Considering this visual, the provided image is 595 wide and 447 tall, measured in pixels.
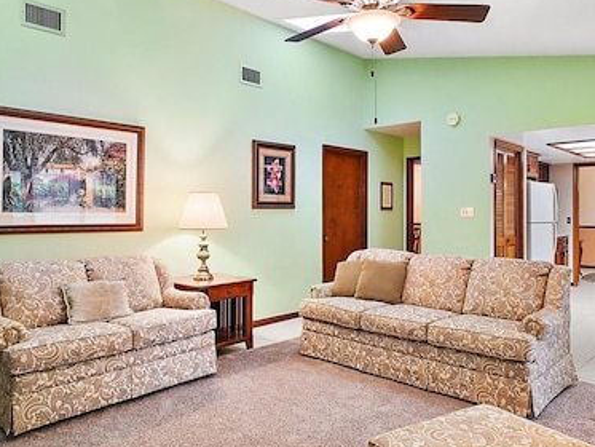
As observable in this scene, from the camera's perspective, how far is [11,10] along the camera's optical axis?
366 centimetres

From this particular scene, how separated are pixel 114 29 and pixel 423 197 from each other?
3.71 metres

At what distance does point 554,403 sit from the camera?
318 centimetres

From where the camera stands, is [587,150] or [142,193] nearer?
[142,193]

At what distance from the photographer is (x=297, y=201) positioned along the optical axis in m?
5.71

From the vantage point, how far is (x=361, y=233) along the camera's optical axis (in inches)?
261

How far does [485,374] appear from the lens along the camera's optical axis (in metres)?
3.08

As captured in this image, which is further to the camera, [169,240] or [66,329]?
[169,240]

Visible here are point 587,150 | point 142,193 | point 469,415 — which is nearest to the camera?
point 469,415

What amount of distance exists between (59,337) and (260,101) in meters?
3.16

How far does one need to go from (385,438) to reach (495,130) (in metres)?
4.36

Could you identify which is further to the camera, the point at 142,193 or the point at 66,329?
the point at 142,193

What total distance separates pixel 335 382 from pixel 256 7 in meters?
3.57

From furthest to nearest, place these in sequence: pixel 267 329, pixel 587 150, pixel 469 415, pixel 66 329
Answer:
pixel 587 150 > pixel 267 329 > pixel 66 329 > pixel 469 415

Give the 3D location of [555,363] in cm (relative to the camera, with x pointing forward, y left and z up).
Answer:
(323, -172, -93)

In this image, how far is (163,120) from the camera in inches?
178

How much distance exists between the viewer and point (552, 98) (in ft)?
16.2

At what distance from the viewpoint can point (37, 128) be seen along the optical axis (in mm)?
3784

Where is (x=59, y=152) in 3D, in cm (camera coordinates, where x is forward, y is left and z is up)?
(390, 180, 54)

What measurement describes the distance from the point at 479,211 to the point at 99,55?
13.3 ft

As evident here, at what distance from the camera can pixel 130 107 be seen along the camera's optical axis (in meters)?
4.30

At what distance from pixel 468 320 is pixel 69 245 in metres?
3.05

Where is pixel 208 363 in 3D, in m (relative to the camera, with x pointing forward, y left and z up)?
(3.76, 0.65, -1.03)
